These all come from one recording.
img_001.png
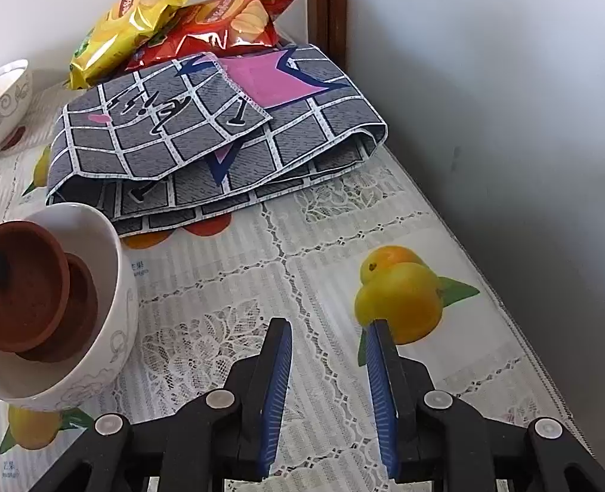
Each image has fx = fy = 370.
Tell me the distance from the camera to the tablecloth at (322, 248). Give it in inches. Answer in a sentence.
Its depth is about 9.2 inches.
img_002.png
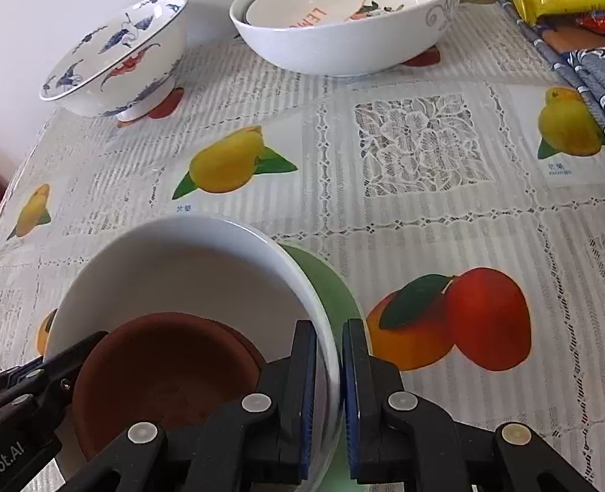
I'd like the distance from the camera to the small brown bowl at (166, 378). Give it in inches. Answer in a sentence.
The small brown bowl at (166, 378) sits about 5.1 inches away.
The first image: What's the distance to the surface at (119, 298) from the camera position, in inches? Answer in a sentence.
The surface at (119, 298) sits about 6.1 inches away.
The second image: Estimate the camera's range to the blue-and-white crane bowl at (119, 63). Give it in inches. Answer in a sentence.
The depth is 9.7 inches.
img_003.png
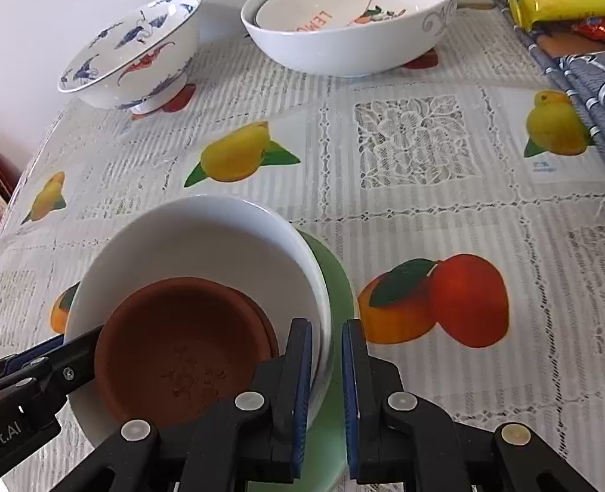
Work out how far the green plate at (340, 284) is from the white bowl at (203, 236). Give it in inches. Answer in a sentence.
They're about 2.6 inches apart.
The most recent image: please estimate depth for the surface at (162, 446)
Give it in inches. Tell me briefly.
Close to 2.8 inches.
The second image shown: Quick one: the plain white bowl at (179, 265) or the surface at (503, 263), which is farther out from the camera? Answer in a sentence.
My answer is the surface at (503, 263).
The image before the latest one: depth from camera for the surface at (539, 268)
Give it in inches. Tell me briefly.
Approximately 6.3 inches.
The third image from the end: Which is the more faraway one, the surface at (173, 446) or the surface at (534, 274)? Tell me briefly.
The surface at (534, 274), I'd say.
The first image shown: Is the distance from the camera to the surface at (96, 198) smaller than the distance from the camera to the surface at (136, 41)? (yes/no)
yes
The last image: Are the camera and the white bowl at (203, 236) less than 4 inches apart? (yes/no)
no
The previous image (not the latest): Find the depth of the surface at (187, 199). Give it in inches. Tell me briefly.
Depth: 9.7 inches.
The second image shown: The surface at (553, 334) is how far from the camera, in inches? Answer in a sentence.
The surface at (553, 334) sits about 5.6 inches away.
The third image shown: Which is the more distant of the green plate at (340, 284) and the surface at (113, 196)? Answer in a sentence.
The surface at (113, 196) lies farther out.
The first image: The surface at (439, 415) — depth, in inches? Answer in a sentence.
I'd say 2.8 inches.
